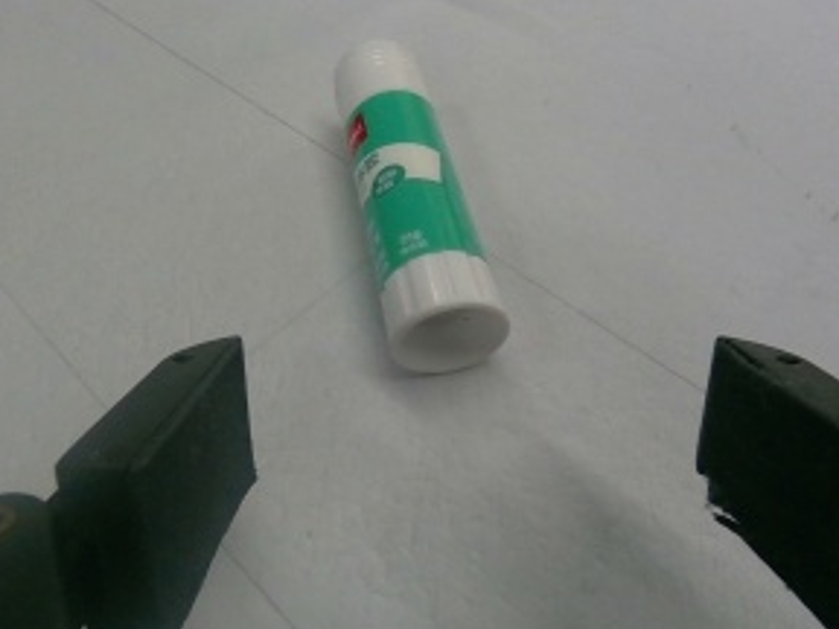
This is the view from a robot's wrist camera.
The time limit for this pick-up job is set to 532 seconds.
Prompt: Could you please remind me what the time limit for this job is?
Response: 532 seconds

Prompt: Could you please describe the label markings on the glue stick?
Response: It has a green label with a white patch, a small red mark and some printed text.

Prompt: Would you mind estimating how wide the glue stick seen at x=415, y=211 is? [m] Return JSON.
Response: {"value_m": 0.024}

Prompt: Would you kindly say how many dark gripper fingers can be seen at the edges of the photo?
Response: There are two dark gripper fingers in view.

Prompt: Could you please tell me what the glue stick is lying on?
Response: The glue stick is lying on a pale grey, flat surface.

